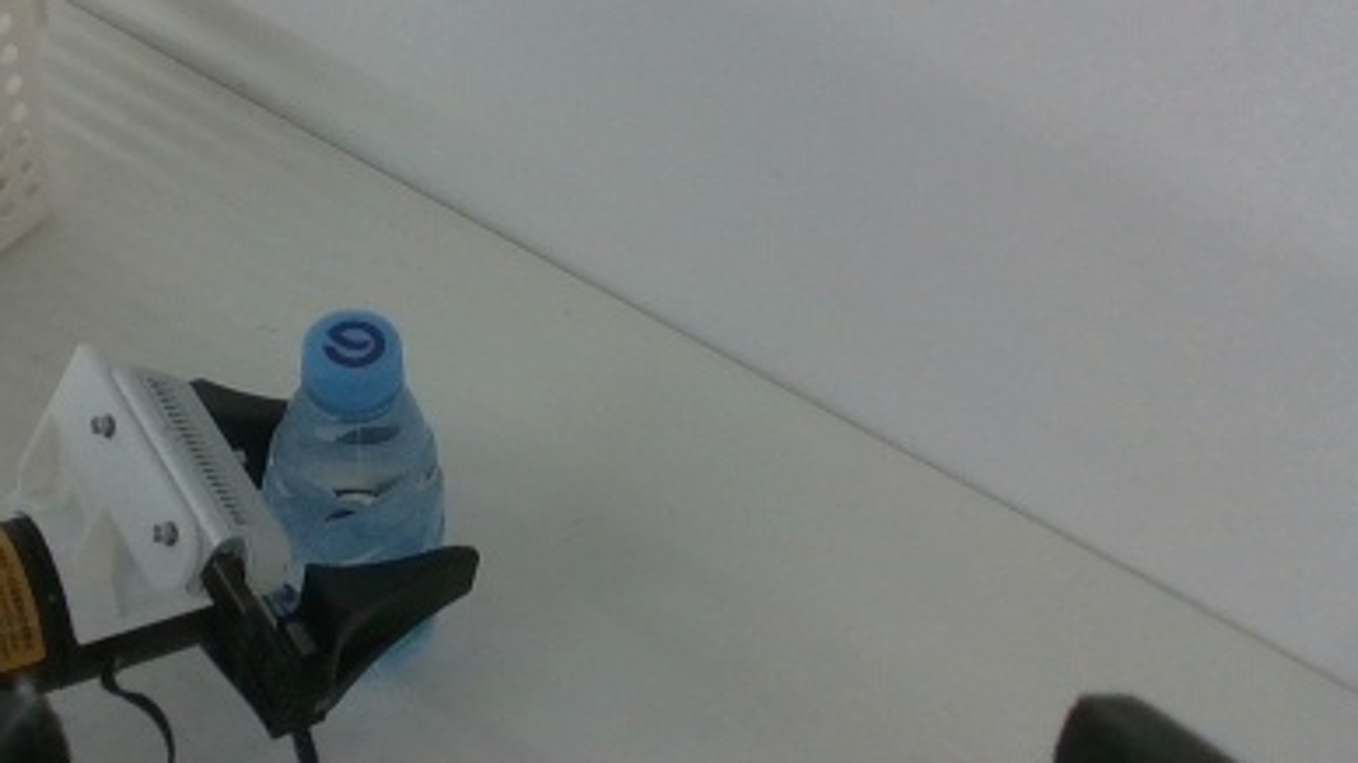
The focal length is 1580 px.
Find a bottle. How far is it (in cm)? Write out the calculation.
Position in the image: (351, 477)
Edge pixels: (269, 458), (426, 421)
Size in pixels = √((426 - 269)² + (458 - 421)²) = 161 px
Physical size ≈ 5.4 cm
Distance = focal length · physical size / size in pixels = 1580 · 5.4 / 161 = 53.0 cm
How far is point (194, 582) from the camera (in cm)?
44.9
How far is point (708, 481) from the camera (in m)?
0.686
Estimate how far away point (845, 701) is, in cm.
61.8
